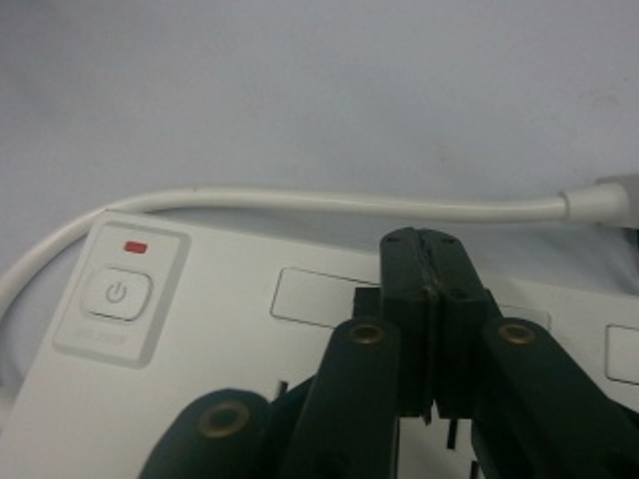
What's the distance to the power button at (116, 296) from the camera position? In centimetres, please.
approximately 11.9 cm
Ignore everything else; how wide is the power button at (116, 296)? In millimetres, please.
approximately 13 mm
